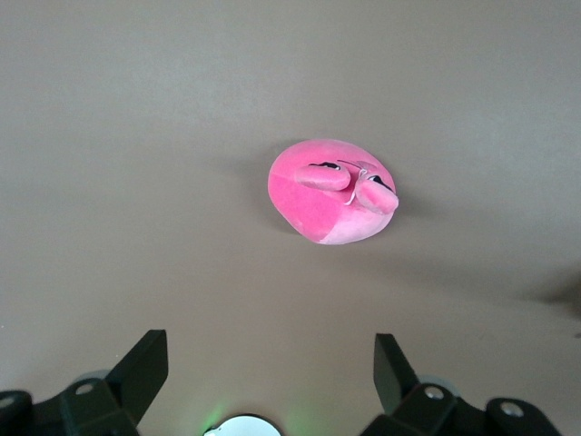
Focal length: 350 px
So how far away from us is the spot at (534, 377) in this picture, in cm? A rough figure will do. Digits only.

62

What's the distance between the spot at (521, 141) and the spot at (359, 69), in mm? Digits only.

277

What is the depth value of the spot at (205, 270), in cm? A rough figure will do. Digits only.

62

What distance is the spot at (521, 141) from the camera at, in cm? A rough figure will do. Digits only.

54

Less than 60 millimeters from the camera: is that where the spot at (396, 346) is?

nope

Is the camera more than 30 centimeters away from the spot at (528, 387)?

yep

